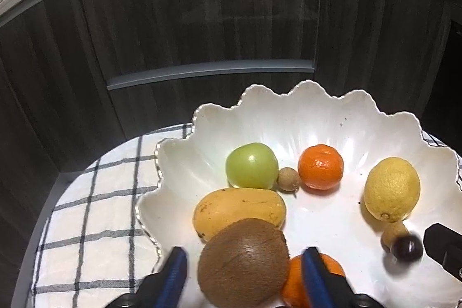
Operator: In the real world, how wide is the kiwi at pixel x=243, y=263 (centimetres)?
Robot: Approximately 6.1 cm.
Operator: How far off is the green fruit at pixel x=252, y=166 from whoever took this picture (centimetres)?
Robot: The depth is 21.7 cm.
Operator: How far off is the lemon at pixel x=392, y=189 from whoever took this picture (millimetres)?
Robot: Its depth is about 186 mm.
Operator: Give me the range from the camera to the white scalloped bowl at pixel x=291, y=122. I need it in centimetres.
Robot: 27.6 cm.
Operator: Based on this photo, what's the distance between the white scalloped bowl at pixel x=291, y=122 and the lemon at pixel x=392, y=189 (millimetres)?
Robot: About 136 mm.
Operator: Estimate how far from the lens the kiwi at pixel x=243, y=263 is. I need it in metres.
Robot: Somewhere near 0.139 m.
